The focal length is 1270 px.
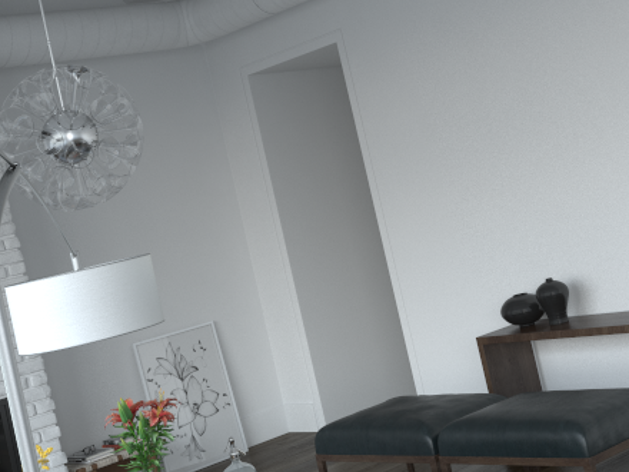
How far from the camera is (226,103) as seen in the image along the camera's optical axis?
874 cm

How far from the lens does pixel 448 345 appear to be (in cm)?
756

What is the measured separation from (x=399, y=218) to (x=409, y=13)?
124 centimetres

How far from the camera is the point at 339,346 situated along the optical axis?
8.74 meters

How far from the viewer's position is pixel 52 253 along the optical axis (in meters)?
7.90

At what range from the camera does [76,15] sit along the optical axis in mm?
7681

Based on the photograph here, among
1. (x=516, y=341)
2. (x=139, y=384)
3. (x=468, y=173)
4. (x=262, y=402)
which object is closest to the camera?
(x=516, y=341)

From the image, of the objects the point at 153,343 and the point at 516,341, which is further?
the point at 153,343

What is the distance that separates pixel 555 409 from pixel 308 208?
3759 mm

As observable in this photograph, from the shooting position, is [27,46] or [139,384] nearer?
[27,46]

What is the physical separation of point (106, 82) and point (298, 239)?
12.7ft

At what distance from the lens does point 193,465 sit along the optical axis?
825 centimetres

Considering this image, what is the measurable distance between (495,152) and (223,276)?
2463mm

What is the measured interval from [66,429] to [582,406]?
3742 mm

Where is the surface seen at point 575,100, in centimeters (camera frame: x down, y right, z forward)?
(-70, 135, 651)

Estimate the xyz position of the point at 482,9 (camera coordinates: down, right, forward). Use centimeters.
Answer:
(-124, 92, 685)

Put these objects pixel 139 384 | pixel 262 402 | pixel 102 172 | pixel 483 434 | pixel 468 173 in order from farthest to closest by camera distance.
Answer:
pixel 262 402 > pixel 139 384 > pixel 468 173 > pixel 483 434 > pixel 102 172

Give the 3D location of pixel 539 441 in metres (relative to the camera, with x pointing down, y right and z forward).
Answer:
(0.81, 0.89, 5.12)

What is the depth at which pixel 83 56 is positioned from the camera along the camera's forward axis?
25.5ft

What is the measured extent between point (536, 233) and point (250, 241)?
2547mm

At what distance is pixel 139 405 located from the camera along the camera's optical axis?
4810 mm

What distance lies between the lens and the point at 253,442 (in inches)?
341

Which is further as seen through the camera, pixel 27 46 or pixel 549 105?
pixel 27 46
